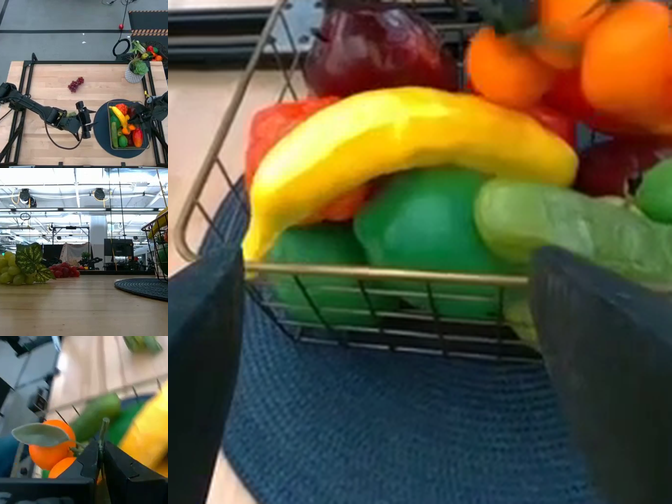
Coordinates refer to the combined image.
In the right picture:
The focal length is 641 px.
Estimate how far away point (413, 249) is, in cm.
27.0
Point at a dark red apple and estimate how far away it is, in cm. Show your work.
Location: (374, 54)
Opposite edges: (310, 49), (444, 49)
Apparent size = 444 − 310 = 134 px
Actual size ≈ 7.6 cm
Depth = focal length × actual size ÷ apparent size = 641 × 7.6 ÷ 134 = 36.4 cm
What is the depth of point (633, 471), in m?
0.076
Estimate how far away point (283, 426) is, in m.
0.337
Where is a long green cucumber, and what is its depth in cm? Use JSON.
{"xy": [617, 243], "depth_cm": 23.8}
